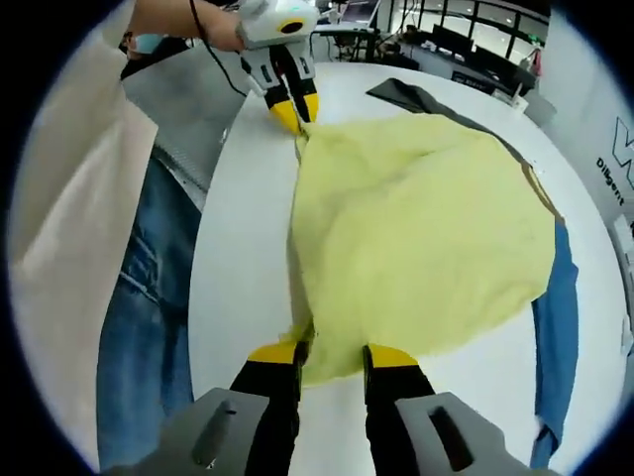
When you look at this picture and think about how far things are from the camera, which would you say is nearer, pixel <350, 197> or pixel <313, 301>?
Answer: pixel <313, 301>
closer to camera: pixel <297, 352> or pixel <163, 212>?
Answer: pixel <297, 352>
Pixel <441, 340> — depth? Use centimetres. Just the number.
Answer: 11.9
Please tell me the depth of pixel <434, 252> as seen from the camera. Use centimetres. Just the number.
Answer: 15.0
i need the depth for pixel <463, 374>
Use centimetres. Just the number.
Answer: 10.7
